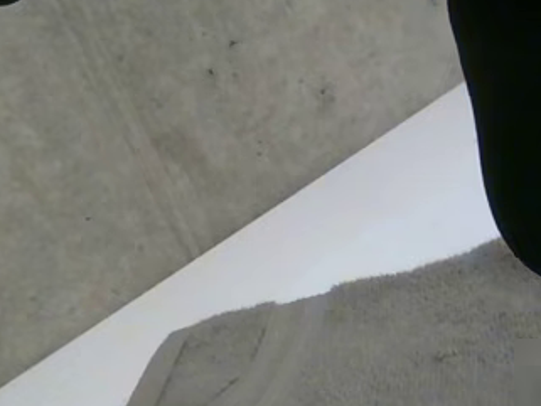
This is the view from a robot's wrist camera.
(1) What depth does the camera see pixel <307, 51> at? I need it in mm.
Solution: 711mm.
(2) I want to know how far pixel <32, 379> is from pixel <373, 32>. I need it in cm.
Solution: 51.3cm.
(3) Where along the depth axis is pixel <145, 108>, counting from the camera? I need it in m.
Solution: 0.614m.
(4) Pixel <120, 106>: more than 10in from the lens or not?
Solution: Yes.
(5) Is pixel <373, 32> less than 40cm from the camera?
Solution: No.
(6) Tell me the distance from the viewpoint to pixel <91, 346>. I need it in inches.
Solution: 21.2in.
